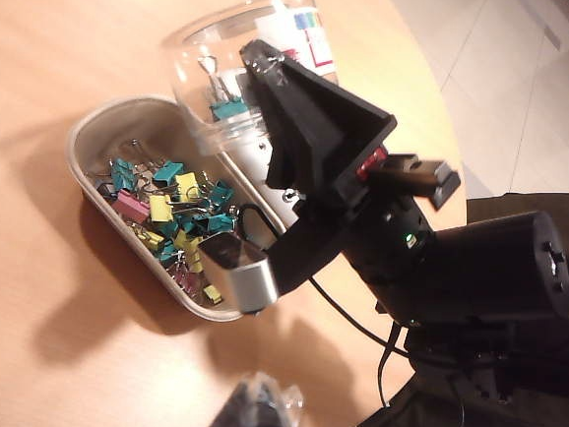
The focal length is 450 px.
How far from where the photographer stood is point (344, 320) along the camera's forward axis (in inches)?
17.61

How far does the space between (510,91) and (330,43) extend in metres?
2.507

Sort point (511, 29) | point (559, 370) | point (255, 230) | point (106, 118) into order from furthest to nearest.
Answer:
point (511, 29)
point (255, 230)
point (106, 118)
point (559, 370)

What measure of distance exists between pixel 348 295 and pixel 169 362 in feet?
0.649

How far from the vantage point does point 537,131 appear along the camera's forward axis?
2711mm

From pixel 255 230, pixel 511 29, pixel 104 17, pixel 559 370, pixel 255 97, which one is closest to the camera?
pixel 255 97

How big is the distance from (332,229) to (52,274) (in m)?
0.212

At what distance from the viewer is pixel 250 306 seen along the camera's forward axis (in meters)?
0.214

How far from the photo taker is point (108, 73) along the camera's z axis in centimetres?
40.6

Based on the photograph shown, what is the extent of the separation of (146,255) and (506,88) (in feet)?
9.414

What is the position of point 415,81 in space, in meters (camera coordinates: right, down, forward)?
(0.202, -0.203, 0.687)

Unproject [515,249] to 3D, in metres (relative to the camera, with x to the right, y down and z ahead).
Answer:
(0.123, 0.019, 0.237)

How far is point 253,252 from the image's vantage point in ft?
0.730

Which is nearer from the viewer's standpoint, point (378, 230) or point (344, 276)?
point (378, 230)

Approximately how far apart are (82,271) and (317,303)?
0.214 m

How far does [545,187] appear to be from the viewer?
2.523 m

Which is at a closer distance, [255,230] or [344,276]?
[255,230]

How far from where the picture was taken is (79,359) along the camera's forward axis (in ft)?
1.021

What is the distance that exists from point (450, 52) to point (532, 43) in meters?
1.139

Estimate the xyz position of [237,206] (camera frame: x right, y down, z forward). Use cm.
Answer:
(-4.0, -0.6, 38.3)

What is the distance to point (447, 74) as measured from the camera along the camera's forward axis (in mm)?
2341

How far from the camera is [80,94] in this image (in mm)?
384
